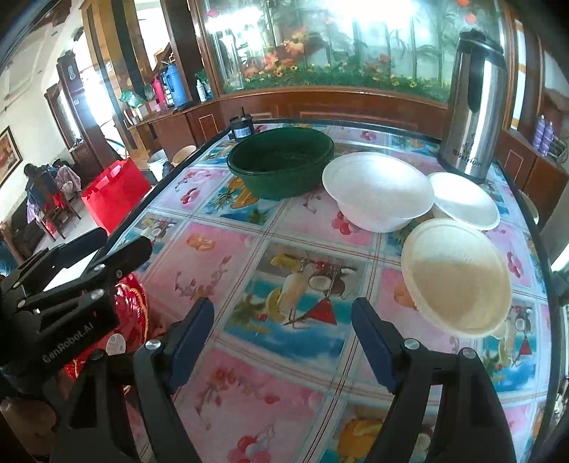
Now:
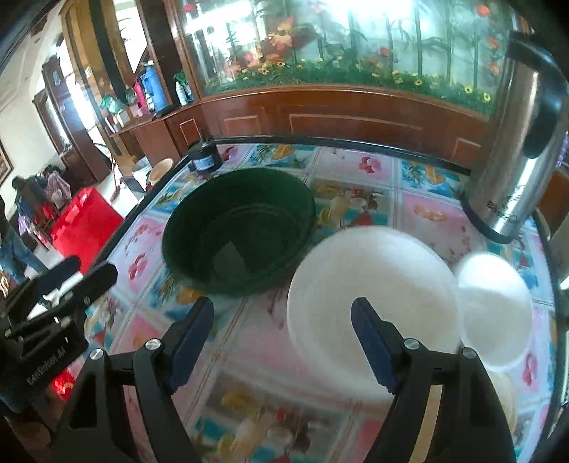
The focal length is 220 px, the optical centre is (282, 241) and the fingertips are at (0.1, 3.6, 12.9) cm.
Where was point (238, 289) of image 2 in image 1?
[284, 186]
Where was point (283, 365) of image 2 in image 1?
[319, 232]
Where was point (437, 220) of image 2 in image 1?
[417, 165]
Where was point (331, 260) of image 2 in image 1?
[346, 167]
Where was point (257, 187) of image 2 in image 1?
[291, 140]
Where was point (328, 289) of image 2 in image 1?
[346, 183]
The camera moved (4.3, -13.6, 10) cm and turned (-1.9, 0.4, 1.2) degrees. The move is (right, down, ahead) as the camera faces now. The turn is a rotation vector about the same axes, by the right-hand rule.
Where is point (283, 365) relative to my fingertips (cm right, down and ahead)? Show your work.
Same point in image 1: (319, 232)
Lens distortion: too large to triangulate
Depth by eye ~ 18.1 cm
Right of the camera ~ 0.1 cm
Down from the camera ~ 11.5 cm
From the fingertips = (right, down, depth) - fingertips = (0.1, 11.5, 18.1) - (0.1, 3.6, 12.9) = (0.0, 7.9, 5.2) cm
Would closing now pinch that exact spot? no
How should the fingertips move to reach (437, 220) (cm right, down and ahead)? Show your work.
Same point in image 1: (417, 165)
Lens distortion: too large to triangulate
Depth by eye ~ 25.1 cm
Right of the camera ~ 21.7 cm
Down from the camera ~ -2.9 cm
From the fingertips = (right, down, depth) - fingertips = (21.7, -2.9, 25.1) - (0.1, 3.6, 12.9) = (21.6, -6.5, 12.2) cm
Would closing now pinch that exact spot? no
